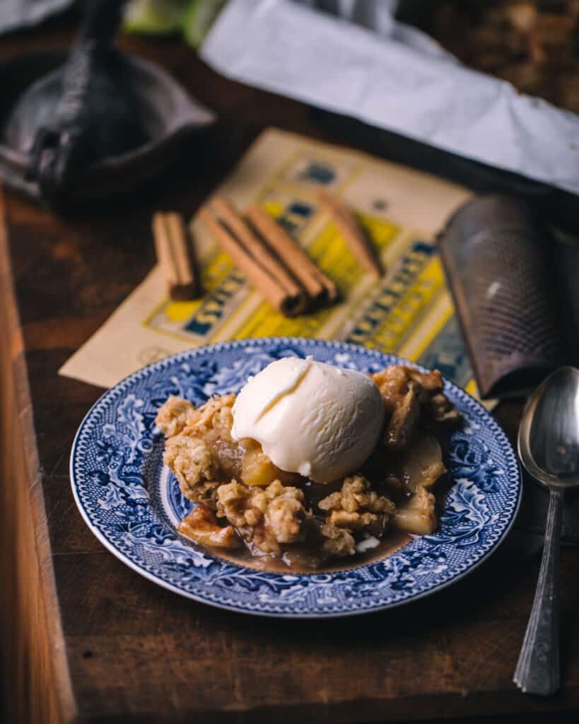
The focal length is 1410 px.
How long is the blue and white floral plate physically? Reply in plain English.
The longest side of the blue and white floral plate is approximately 18.3cm.
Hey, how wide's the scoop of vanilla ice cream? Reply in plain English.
A grasp on the scoop of vanilla ice cream requires a jaw opening of about 6.1cm.
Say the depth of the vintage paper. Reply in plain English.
The vintage paper appears at a camera distance of 82.6cm.
